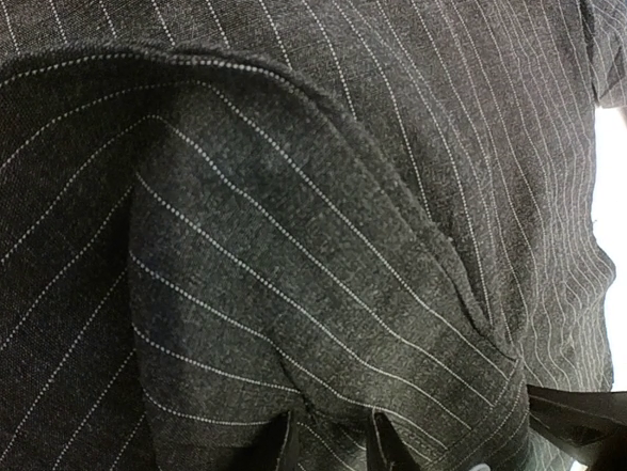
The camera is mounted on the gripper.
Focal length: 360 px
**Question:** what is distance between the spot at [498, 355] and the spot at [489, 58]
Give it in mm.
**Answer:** 122

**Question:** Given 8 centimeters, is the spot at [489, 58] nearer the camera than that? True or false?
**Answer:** false

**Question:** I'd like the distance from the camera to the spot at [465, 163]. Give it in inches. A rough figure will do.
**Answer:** 4

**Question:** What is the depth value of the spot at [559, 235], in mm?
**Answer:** 160

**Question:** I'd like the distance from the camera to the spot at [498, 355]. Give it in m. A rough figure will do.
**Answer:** 0.12

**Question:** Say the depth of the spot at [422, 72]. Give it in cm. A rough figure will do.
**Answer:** 11

